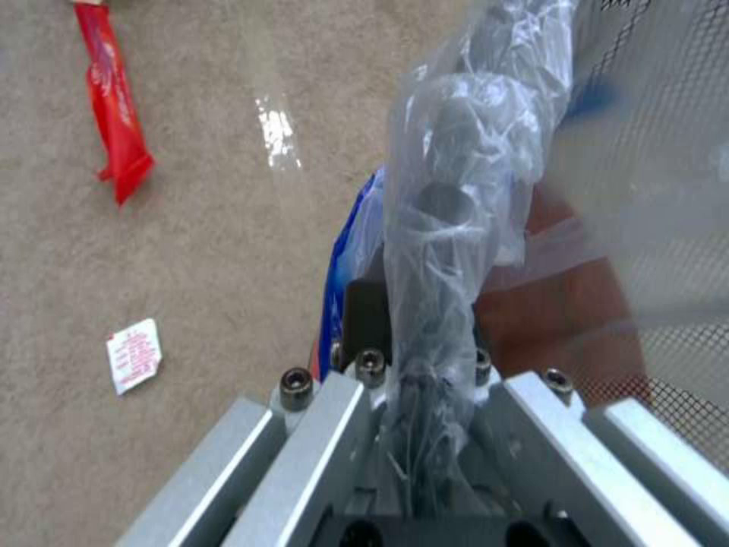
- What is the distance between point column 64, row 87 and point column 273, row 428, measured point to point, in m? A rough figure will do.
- 0.56 m
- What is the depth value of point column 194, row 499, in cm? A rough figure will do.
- 6 cm
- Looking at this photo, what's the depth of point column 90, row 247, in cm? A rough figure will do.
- 41 cm
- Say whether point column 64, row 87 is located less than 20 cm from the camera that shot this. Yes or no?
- no
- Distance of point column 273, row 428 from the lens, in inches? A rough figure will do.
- 3 in
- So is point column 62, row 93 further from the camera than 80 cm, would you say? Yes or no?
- no
